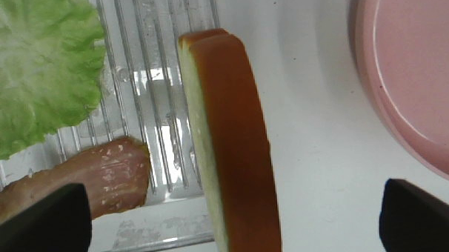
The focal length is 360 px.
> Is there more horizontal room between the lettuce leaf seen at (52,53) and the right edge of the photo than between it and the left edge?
Yes
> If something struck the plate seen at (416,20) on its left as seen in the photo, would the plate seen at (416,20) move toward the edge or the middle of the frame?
The edge
